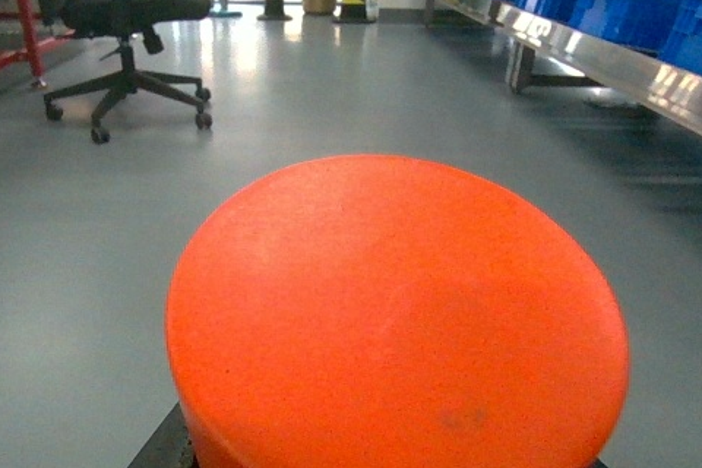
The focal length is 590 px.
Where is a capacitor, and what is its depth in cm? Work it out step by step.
Pixel: (399, 366)
Opposite edges: (176, 384), (628, 384)
Apparent size = 628 - 176 = 452 px
Real size ≈ 4.7 cm
Distance from the camera = focal length × real size / apparent size = 590 × 4.7 / 452 = 6.1 cm
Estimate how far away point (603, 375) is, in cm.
6.1
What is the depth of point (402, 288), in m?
0.062
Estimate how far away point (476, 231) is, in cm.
6.5
